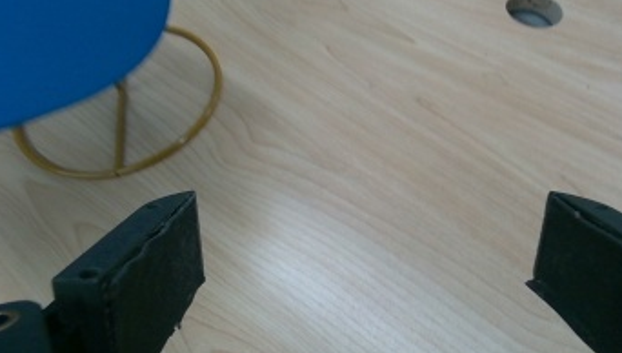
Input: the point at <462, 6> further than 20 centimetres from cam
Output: Yes.
